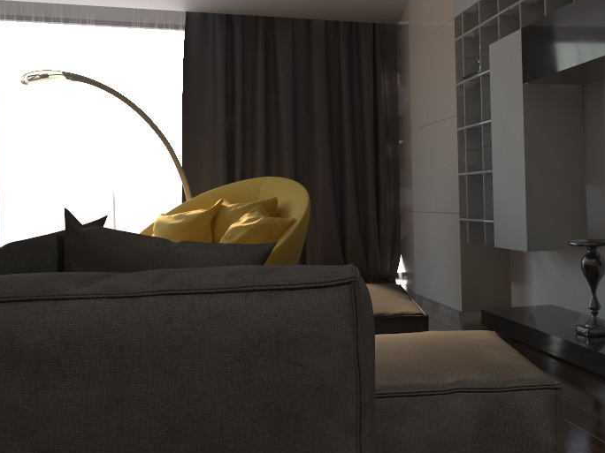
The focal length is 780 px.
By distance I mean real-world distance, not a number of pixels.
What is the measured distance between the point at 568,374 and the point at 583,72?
1565 millimetres

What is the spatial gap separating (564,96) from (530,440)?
3.00m

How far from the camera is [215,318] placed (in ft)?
4.90

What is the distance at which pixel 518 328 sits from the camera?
423 centimetres

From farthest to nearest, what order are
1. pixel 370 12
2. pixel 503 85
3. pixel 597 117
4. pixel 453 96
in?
pixel 370 12
pixel 453 96
pixel 503 85
pixel 597 117

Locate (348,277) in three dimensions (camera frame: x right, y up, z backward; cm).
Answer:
(9, -10, -150)

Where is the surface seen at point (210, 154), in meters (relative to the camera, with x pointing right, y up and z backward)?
(-0.82, 0.65, -7.19)

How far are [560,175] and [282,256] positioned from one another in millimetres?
1793

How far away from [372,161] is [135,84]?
89.9 inches

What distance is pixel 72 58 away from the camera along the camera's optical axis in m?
7.22

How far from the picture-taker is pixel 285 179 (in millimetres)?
5781

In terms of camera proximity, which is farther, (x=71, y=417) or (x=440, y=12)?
(x=440, y=12)

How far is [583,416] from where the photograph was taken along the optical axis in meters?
2.80

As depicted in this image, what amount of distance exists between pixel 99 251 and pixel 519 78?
3.16 m

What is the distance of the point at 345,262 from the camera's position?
25.2 feet

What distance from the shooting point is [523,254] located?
527 cm

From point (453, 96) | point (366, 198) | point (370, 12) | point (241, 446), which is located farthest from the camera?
point (366, 198)

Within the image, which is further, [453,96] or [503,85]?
[453,96]

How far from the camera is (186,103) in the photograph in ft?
23.3

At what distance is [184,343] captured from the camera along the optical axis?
149cm

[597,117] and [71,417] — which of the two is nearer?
[71,417]

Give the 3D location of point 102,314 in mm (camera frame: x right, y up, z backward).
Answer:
(-361, -160, -1504)

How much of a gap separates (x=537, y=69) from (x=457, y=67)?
1.35 metres
